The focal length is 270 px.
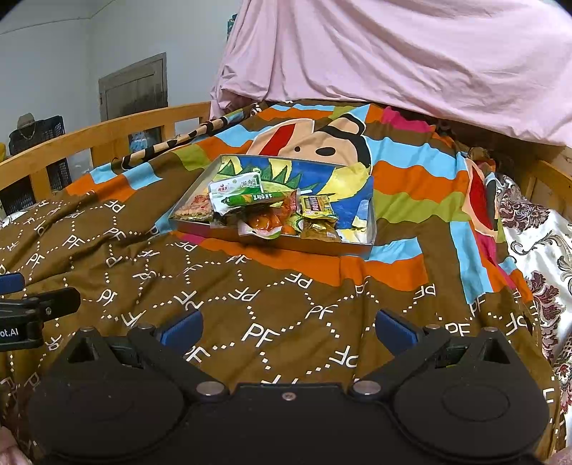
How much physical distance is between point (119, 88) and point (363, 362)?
216.7 cm

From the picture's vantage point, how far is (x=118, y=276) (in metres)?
0.311

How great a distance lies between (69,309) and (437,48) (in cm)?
87.3

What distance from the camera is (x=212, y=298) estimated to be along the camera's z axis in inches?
12.12

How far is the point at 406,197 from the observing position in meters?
0.492

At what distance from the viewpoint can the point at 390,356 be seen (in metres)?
0.230

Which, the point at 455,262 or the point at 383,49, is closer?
the point at 455,262

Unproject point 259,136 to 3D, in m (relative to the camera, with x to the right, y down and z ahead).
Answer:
(-0.074, -0.280, 0.634)

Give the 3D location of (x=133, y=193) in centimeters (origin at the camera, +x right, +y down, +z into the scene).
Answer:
(-28.0, -9.7, 41.9)

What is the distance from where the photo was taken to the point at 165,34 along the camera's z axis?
1090 mm

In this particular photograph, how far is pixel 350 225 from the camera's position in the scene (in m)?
0.463

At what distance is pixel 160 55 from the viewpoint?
117.5 centimetres

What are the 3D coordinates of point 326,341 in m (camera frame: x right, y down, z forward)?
(0.038, 0.095, 0.257)

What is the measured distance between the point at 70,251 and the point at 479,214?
0.708 meters

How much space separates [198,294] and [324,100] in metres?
0.698

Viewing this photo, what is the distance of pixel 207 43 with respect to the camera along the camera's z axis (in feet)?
3.445

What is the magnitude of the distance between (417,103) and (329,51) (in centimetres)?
36.8

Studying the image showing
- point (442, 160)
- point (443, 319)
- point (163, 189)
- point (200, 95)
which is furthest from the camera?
point (200, 95)

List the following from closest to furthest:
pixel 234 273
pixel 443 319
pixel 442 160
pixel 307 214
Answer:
pixel 443 319
pixel 234 273
pixel 307 214
pixel 442 160

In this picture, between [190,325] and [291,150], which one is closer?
[190,325]

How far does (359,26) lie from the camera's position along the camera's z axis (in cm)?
62.3

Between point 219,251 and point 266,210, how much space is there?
0.324 ft

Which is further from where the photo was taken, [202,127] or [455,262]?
[202,127]
